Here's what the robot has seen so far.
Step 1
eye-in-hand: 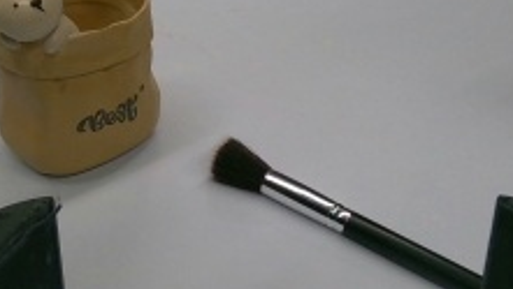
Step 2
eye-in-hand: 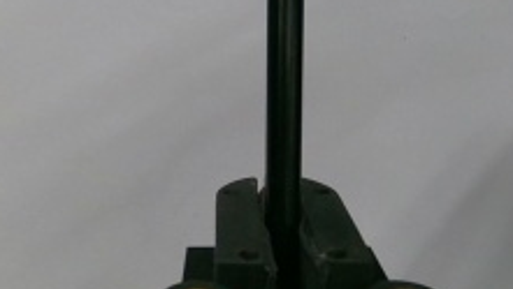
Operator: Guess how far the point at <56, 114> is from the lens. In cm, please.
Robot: Depth: 27.0 centimetres.
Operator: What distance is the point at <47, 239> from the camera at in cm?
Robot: It's roughly 21.1 centimetres from the lens.
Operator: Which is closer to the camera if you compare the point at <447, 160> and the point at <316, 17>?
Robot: The point at <447, 160>, it seems.
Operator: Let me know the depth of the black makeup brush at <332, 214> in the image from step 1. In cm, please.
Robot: 24.1 centimetres from the camera.
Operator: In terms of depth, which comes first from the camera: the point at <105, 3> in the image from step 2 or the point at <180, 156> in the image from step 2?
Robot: The closer one is the point at <180, 156> in the image from step 2.
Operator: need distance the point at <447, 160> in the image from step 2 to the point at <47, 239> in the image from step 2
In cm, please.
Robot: Approximately 19.0 centimetres.
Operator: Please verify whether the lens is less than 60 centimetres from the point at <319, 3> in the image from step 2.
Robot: Yes
